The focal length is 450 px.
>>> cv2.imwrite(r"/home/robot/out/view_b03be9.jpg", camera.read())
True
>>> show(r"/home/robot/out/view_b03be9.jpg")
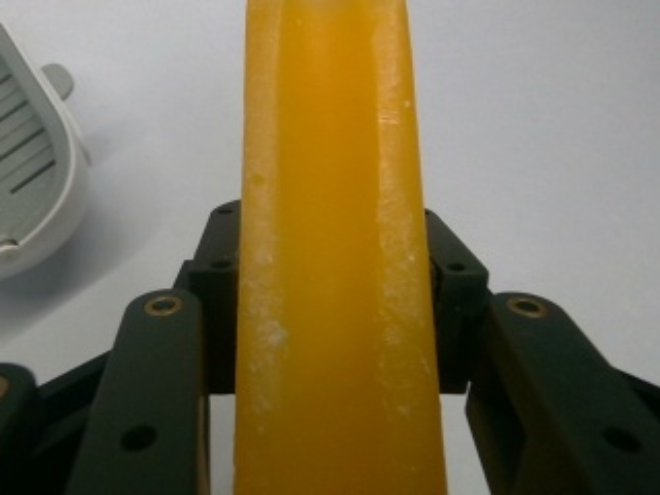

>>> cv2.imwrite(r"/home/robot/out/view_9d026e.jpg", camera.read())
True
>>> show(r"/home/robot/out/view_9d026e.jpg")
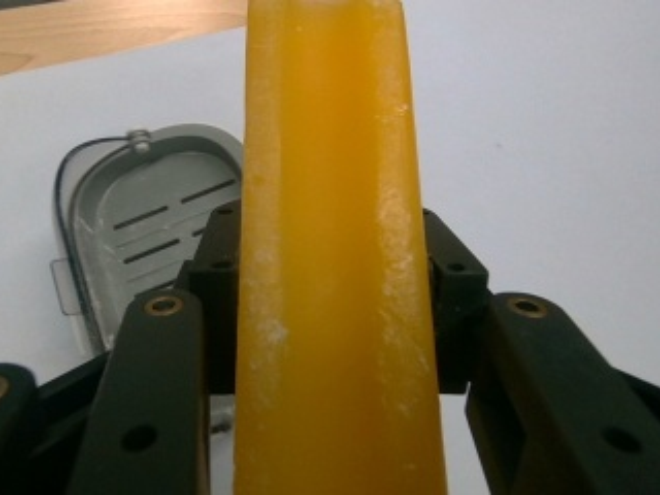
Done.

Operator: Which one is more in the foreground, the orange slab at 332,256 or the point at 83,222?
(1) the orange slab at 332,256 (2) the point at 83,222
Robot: 1
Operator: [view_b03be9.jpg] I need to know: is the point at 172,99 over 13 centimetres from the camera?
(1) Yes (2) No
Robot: 1
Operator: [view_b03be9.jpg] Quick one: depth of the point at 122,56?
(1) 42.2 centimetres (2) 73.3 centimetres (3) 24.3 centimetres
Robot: 3
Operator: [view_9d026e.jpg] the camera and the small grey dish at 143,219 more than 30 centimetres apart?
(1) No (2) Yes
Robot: 1
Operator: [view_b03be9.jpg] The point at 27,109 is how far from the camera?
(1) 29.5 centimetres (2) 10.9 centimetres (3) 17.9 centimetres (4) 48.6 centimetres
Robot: 3
